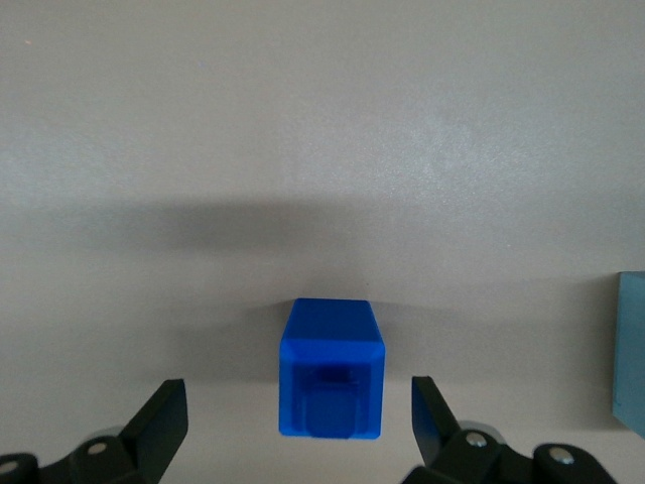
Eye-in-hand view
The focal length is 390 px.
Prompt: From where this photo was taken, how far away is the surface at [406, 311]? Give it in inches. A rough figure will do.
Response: 9

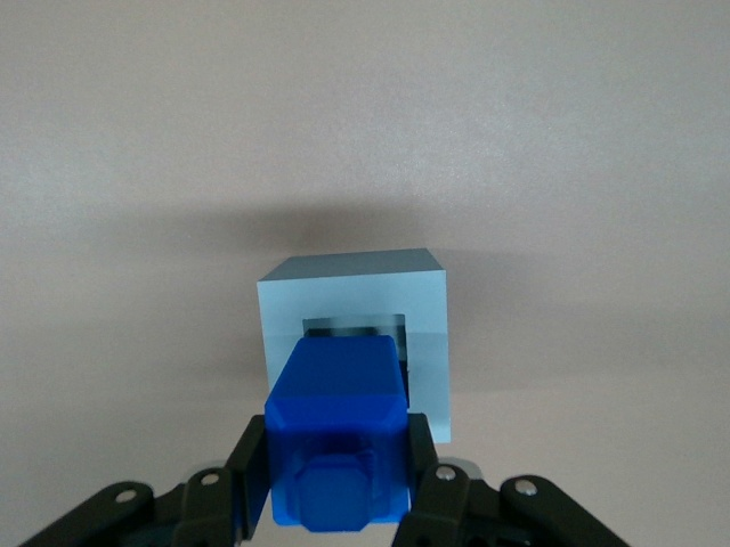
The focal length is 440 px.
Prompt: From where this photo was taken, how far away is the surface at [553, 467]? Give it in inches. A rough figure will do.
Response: 12

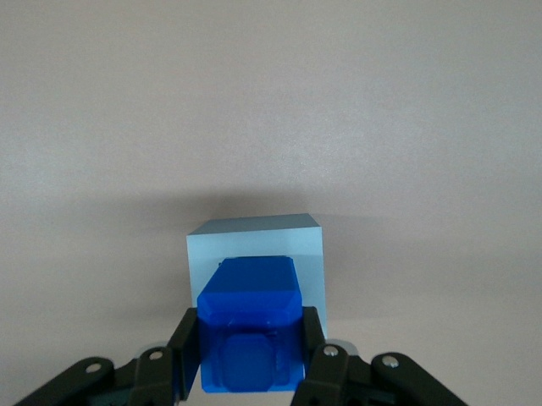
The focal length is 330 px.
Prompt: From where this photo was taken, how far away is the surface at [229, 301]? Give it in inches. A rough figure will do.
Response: 5

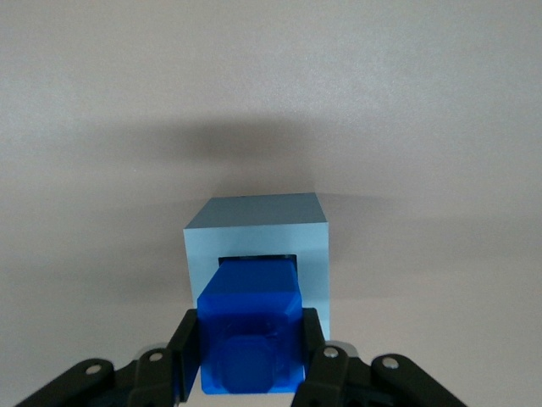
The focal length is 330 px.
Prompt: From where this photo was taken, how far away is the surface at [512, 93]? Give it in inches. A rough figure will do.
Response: 10

